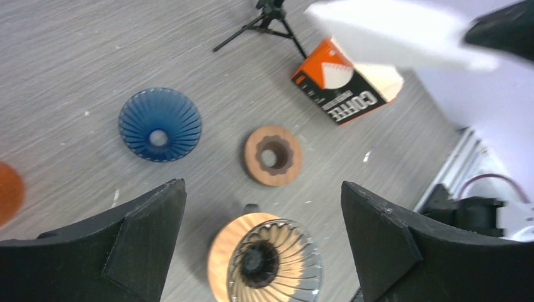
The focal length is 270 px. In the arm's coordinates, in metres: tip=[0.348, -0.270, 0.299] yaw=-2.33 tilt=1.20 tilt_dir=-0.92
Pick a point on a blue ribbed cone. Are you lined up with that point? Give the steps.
Blue ribbed cone: at (160, 111)
Where the gripper would land, going straight down: (192, 215)
Gap right in the picture ≈ -0.060 m
Gap up in the picture ≈ 0.132 m
Picture right, in the arm's axes = (cos(yaw), sin(yaw)) = (cos(-2.33), sin(-2.33)) = (-0.688, -0.725)
Picture up, in the arm's axes = (-sin(yaw), cos(yaw)) = (0.725, -0.688)
Move = gap right × picture right + gap up × picture up = -0.060 × (-0.688, -0.725) + 0.132 × (0.725, -0.688) = (0.137, -0.047) m
Target = tip + move = (0.348, -0.270) + (0.137, -0.047) = (0.485, -0.317) m
Length of the move = √(0.137² + (-0.047)²) = 0.145 m
Lined up (within 0.02 m)? 0.145 ≥ 0.02, so no
